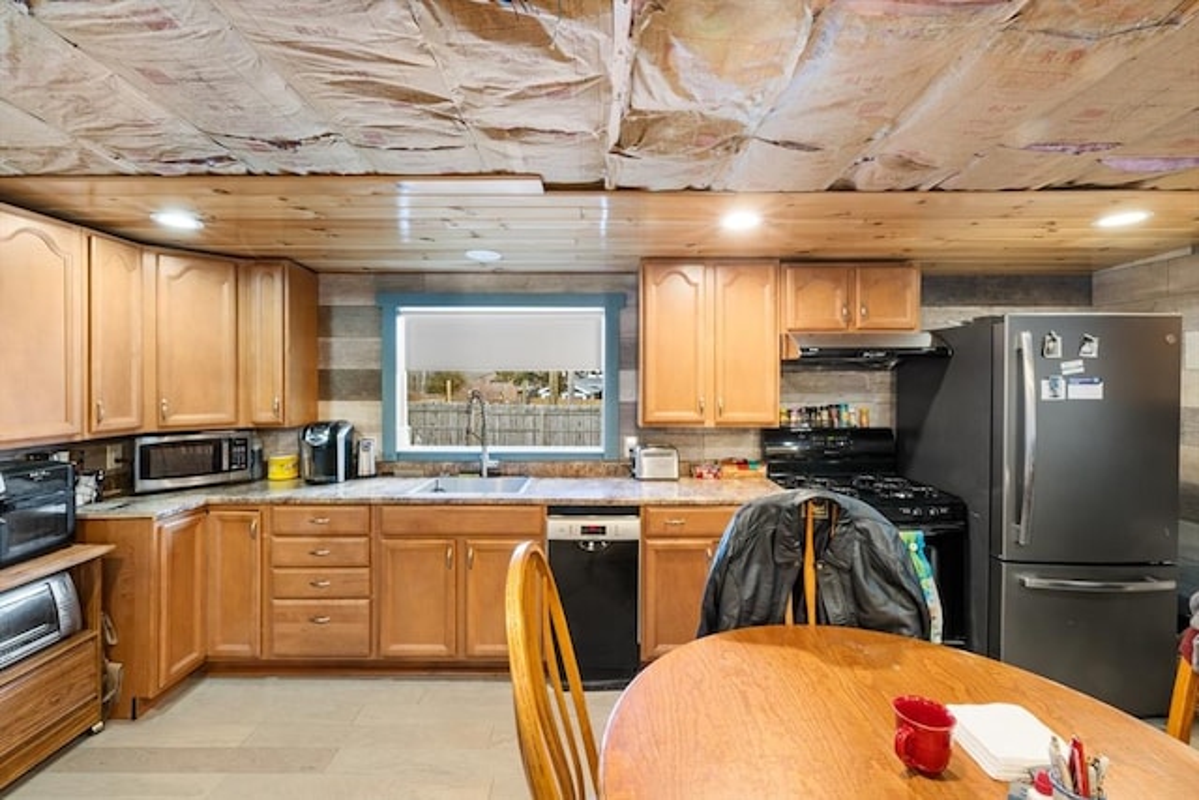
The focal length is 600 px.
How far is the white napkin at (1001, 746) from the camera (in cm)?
109.4
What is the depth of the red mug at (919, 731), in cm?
103.9
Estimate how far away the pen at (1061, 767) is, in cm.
91.7
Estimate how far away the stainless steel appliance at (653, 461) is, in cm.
339.6
